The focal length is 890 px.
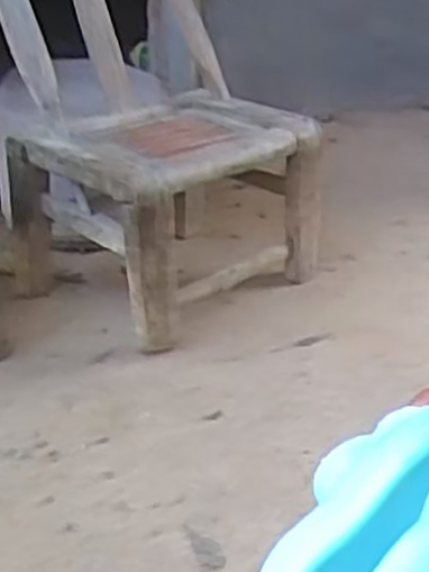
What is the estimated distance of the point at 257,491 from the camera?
100.0cm

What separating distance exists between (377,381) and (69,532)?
1.653 ft

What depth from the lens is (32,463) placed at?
1.046 metres

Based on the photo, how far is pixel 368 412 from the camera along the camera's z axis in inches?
46.16

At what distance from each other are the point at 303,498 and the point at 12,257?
0.684 metres

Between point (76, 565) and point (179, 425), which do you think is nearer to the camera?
point (76, 565)

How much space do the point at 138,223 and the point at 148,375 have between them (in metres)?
0.206

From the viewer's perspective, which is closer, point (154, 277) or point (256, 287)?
point (154, 277)

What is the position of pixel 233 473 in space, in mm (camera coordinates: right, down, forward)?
(22, 220, 1028)

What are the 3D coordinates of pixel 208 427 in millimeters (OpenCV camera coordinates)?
(-8, 181, 1123)

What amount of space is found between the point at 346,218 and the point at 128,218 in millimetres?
675

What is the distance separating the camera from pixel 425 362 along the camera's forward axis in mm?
1277

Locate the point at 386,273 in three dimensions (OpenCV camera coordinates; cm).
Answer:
(29.8, -2.1, 152.7)

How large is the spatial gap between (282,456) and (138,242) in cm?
34.0

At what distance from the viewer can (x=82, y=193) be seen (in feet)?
4.156

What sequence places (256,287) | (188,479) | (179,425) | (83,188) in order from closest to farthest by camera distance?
(188,479) → (179,425) → (83,188) → (256,287)

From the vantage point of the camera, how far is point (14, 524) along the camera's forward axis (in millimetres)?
955

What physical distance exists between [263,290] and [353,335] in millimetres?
180

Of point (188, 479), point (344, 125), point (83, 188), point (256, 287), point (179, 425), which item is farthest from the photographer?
point (344, 125)

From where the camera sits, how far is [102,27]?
1.415m

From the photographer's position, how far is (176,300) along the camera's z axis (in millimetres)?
1273

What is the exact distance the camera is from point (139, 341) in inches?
49.75
